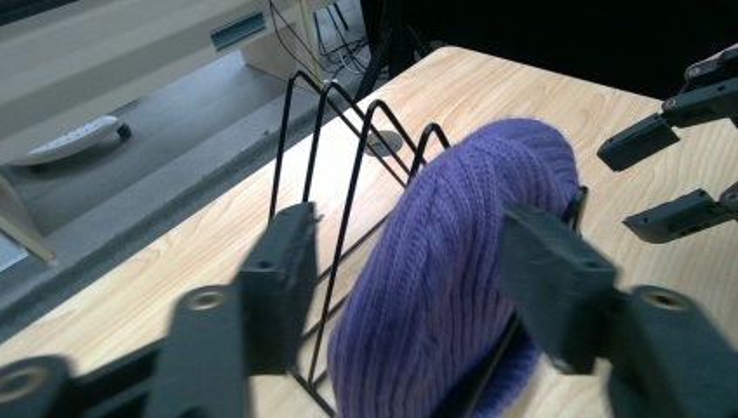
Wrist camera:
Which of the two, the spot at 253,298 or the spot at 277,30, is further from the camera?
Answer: the spot at 277,30
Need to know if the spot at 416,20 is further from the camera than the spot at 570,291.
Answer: yes
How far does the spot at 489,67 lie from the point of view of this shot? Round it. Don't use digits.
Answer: twenty-one inches
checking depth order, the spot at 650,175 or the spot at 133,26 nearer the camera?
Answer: the spot at 650,175
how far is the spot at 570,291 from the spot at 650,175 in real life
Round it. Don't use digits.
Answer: fifteen inches
